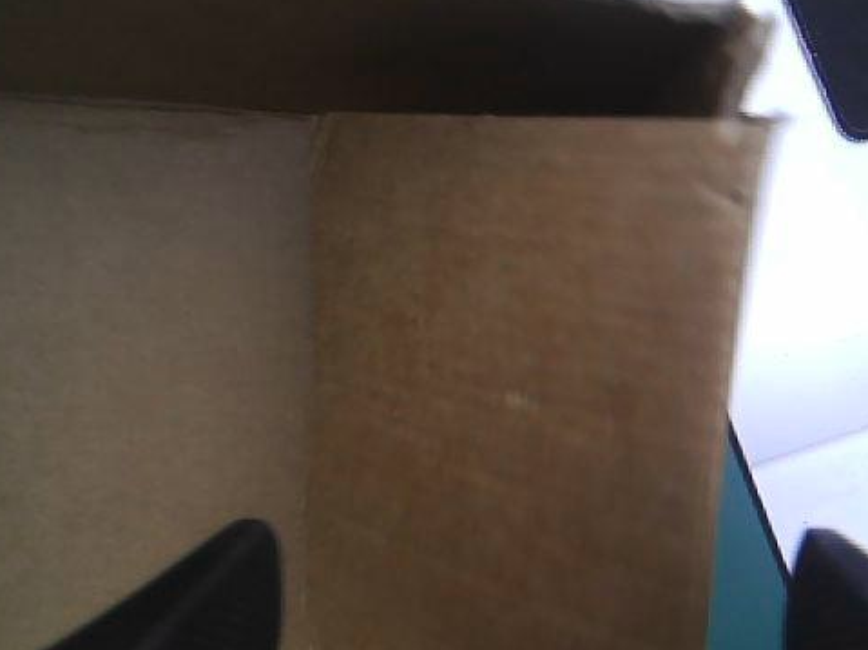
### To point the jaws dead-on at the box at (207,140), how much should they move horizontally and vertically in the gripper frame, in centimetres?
Correction is 9.4 centimetres left and 3.9 centimetres up.

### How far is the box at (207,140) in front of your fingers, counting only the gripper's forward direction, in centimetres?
Roughly 16.2 centimetres ahead of the tips.

